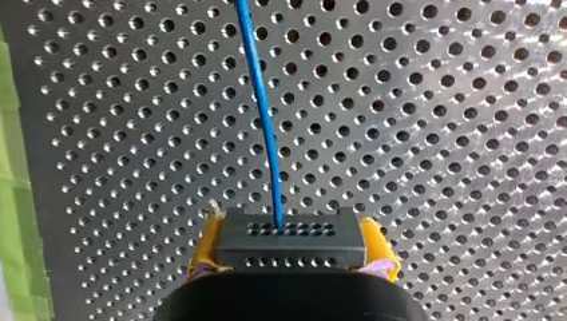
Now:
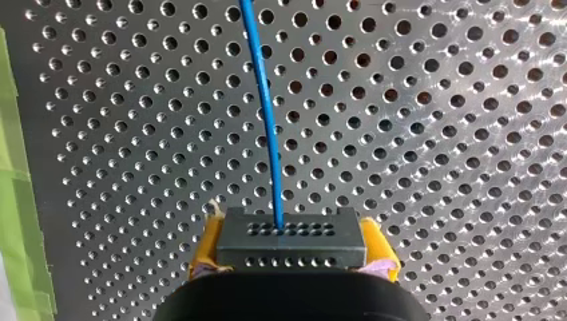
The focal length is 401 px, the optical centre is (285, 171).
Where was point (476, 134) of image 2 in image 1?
[457, 141]
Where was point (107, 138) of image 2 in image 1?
[107, 147]
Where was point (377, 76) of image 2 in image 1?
[365, 88]
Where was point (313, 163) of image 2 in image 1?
[305, 169]
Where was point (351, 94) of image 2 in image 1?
[340, 104]
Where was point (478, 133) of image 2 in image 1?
[459, 140]
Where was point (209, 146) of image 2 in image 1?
[205, 154]
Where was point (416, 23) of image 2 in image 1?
[401, 39]
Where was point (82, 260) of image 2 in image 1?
[80, 265]
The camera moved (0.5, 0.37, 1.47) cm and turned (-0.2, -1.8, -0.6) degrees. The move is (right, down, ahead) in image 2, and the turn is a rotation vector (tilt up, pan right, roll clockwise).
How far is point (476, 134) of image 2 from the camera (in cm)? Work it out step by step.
Match in image 1: (457, 141)
Lens distortion: small
With the camera's turn undone = (457, 141) rotated by (0.2, 1.8, 0.6) degrees = (472, 141)
Shift in y = 141 − 134 = 7 px, too small to triangulate
Depth ≈ 26.1 cm
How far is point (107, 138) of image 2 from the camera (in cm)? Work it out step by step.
Match in image 1: (107, 147)
Lens distortion: small
With the camera's turn undone = (107, 147) rotated by (0.2, 1.8, 0.6) degrees = (122, 144)
Shift in x = 122 − 107 = 15 px
Pixels from centre = 122 − 285 = -163 px
Depth = (focal length × move right − pixels from centre × move ahead) ÷ shift = (401 × 0.5 − (-163) × 1.47) ÷ 15 = (200.5 − (-239.61)) ÷ 15 = 440.11 ÷ 15 = 29.3 cm
